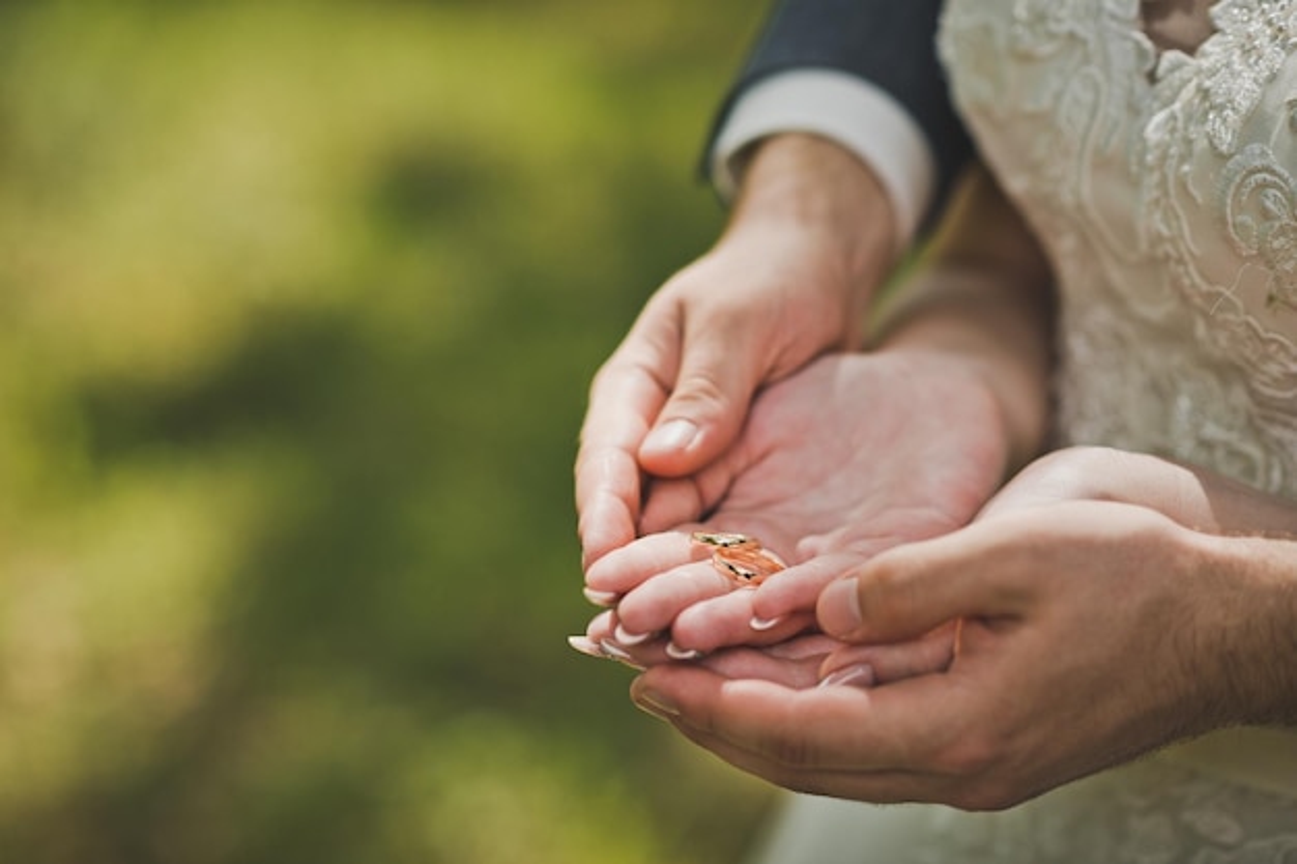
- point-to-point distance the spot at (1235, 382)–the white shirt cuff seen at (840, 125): 0.201 metres.
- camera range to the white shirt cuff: 0.795 metres.
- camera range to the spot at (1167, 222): 0.660 metres.
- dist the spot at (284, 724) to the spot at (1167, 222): 0.592 metres.
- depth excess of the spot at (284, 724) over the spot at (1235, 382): 0.402 metres.
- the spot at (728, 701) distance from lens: 0.603 metres.
